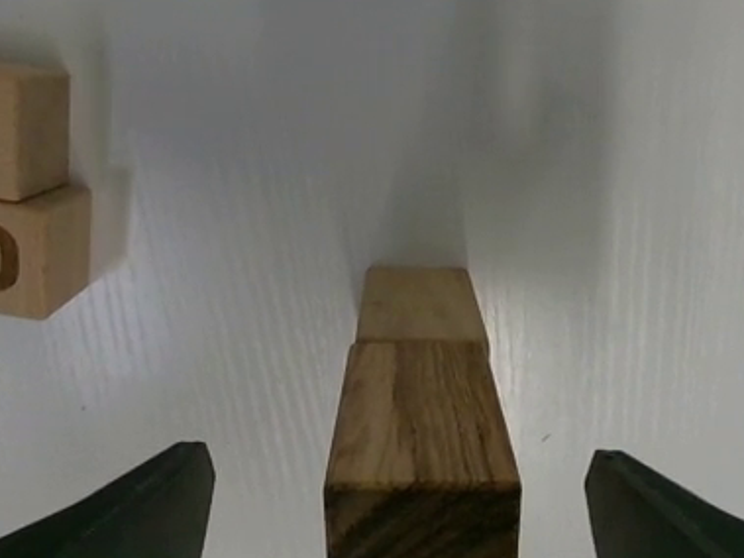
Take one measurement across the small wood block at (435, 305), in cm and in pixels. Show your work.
Real size ≈ 2.8 cm
Edge pixels: (361, 301), (477, 308)
Size in the image = √((477 − 361)² + (308 − 301)²) = 116 px
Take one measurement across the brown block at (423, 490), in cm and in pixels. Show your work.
Real size ≈ 2.8 cm
Edge pixels: (324, 490), (519, 490)
Size in the image = 519 − 324 = 195 px
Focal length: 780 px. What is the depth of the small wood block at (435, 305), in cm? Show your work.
Distance = focal length × real size ÷ size in the image = 780 × 2.8 ÷ 116 = 18.8 cm
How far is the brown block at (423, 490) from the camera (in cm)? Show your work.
Distance = focal length × real size ÷ size in the image = 780 × 2.8 ÷ 195 = 11.2 cm
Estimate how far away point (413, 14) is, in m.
0.196
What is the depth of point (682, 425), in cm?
24.0
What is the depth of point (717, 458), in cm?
24.5
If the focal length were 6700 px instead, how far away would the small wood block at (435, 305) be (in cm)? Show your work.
Distance = focal length × real size ÷ size in the image = 6700 × 2.8 ÷ 116 = 161.7 cm
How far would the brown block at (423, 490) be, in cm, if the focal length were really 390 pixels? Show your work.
Distance = focal length × real size ÷ size in the image = 390 × 2.8 ÷ 195 = 5.6 cm
